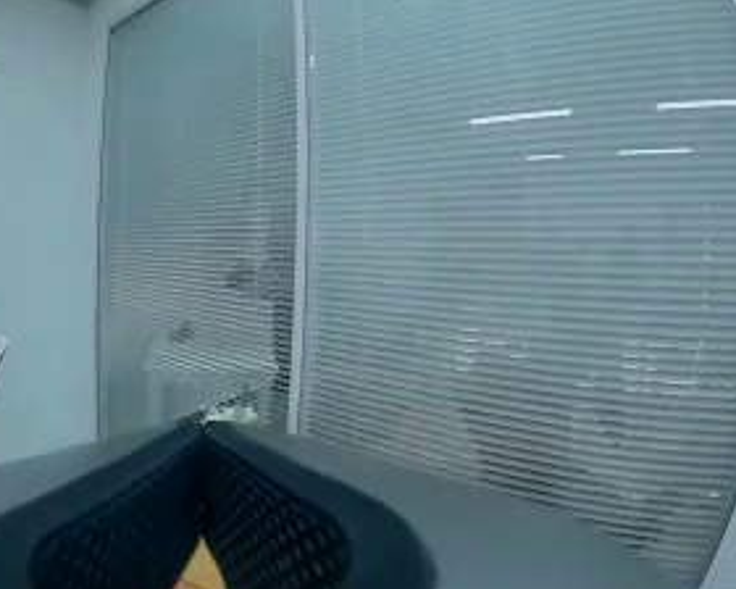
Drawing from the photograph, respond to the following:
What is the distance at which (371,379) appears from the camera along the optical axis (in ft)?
3.505

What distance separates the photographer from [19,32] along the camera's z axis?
1126 mm

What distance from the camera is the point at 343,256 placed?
1.063m

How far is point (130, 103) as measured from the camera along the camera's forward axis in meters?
1.360

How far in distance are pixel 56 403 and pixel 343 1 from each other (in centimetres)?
203.6

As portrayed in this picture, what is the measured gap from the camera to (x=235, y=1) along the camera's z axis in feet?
3.588

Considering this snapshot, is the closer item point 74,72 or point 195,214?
point 195,214

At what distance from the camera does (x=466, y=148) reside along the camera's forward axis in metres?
0.914

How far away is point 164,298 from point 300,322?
0.626 metres

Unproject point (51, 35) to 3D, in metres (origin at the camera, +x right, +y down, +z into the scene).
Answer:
(-1.477, -1.300, 1.273)

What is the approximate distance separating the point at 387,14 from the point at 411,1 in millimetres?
70

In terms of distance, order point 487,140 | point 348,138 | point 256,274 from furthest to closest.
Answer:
1. point 256,274
2. point 348,138
3. point 487,140

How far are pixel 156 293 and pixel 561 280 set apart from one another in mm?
1303

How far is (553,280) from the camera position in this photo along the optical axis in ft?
2.894

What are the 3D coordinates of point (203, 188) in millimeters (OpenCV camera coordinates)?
(-541, -361, 1231)

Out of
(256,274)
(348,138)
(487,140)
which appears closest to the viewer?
(487,140)

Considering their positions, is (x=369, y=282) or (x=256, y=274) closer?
(x=369, y=282)

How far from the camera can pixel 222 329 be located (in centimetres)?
125.2

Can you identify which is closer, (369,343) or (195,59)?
(369,343)

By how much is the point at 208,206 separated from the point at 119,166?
0.611m

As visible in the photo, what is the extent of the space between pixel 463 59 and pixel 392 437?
0.936 meters

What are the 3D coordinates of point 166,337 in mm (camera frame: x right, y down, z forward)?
(-738, 183, 1369)

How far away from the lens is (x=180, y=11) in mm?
1196
